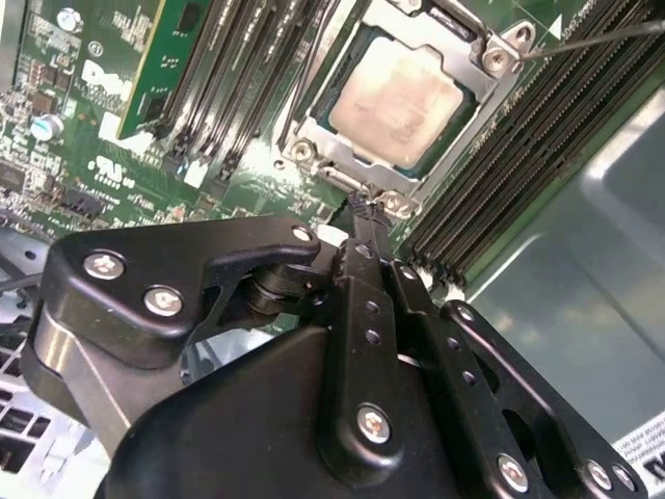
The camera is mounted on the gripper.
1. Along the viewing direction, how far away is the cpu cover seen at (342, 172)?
18cm
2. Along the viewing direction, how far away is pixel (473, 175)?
18cm
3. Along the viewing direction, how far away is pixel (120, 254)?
7cm
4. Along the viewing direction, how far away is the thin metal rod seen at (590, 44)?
15cm
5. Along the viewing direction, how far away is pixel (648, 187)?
16cm
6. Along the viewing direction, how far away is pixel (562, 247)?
18cm
